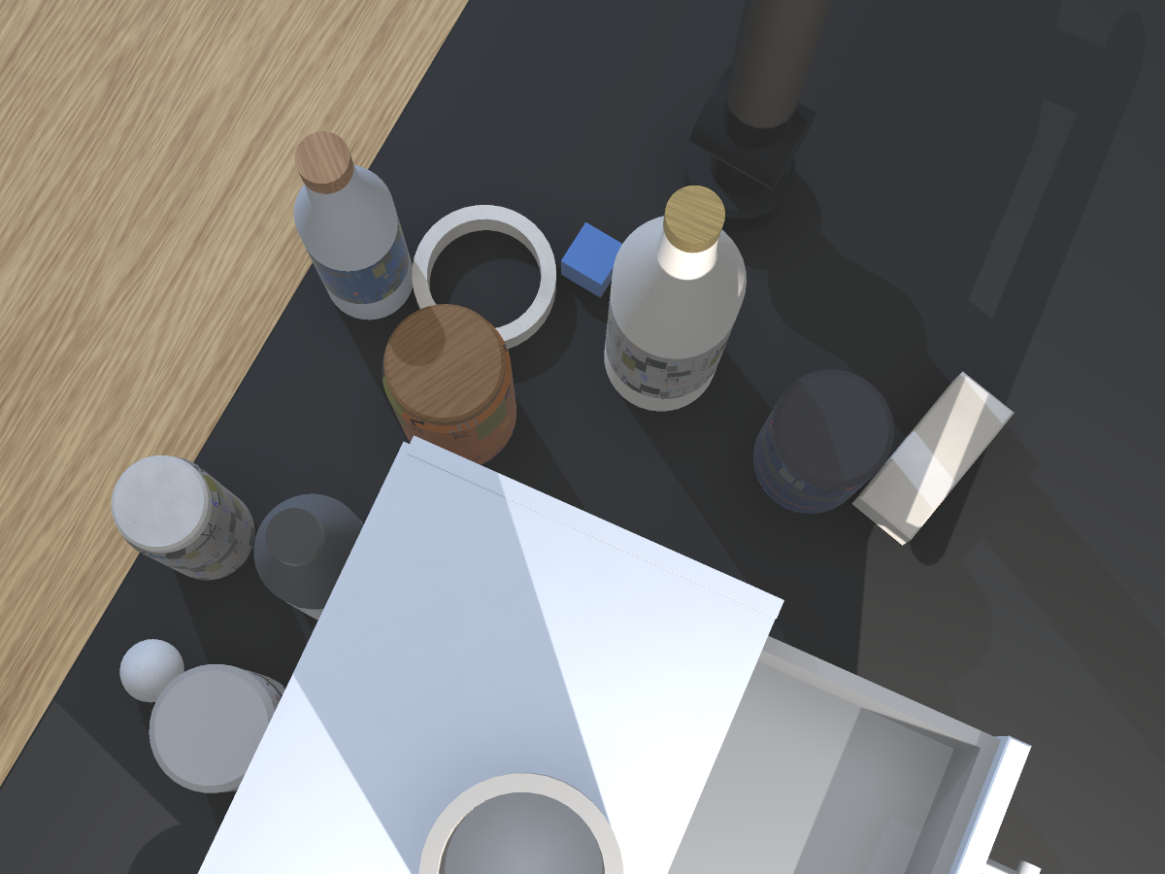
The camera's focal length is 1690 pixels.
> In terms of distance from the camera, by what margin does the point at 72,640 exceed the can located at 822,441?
~0.87 m.
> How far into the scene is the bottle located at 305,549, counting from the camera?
~0.91 m.
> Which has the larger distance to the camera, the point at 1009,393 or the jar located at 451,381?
The point at 1009,393.
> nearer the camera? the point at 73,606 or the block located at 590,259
The block located at 590,259.
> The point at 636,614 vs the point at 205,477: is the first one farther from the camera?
Nope.
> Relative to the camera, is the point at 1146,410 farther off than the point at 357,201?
Yep.
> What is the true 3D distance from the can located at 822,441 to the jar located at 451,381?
~0.23 m.
